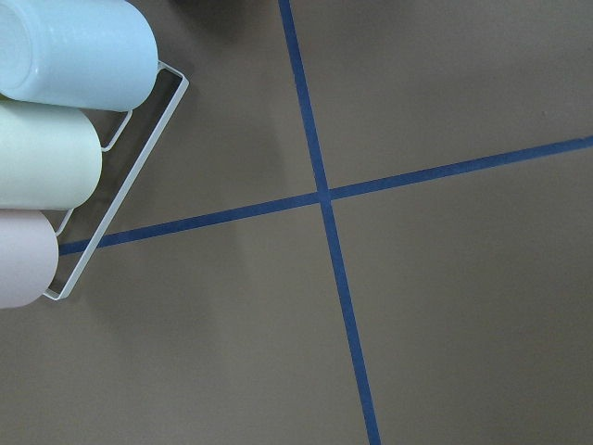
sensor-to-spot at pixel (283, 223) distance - 0.390m
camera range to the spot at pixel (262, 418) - 0.387m
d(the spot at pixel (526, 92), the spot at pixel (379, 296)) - 0.225m
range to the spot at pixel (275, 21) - 0.393m
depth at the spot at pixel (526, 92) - 0.385m
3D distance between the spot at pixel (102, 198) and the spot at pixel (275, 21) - 0.226m
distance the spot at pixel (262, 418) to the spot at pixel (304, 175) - 0.222m
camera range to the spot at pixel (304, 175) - 0.390m
